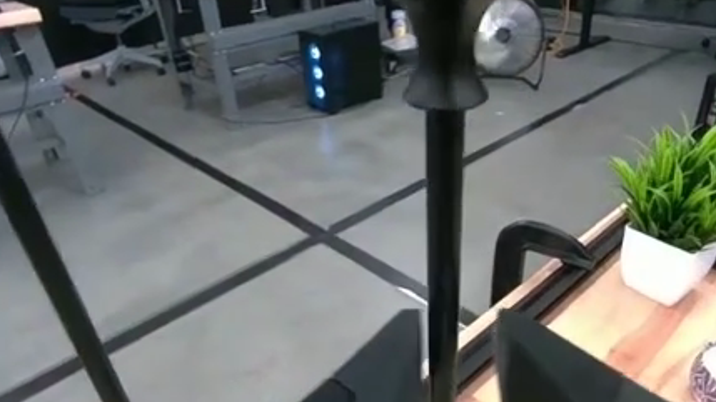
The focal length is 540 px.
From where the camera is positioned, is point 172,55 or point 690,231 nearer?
point 690,231

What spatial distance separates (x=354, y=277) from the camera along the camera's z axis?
76.79 inches

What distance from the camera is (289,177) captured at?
2.68 metres

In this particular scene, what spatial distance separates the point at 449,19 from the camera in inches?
2.96

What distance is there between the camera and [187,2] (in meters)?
3.44

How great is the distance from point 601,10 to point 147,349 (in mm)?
4291

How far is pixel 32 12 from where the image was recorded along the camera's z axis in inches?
90.02

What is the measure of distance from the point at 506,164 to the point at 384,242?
0.85m

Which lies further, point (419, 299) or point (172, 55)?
point (172, 55)

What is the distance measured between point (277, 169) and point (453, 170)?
8.977 ft

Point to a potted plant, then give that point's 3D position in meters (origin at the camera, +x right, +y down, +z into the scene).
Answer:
[685, 214], at (0.277, 0.011, 0.432)

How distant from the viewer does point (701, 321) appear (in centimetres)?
45.4

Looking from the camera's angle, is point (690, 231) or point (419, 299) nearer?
point (690, 231)

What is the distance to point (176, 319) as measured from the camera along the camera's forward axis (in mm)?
1813

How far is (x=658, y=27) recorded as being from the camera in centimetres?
409.6

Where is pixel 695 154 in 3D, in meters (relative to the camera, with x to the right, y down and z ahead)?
(0.282, -0.040, 0.429)

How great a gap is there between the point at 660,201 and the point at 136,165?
284.8 centimetres

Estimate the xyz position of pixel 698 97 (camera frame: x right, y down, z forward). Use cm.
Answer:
(213.4, -65.5, 323.3)
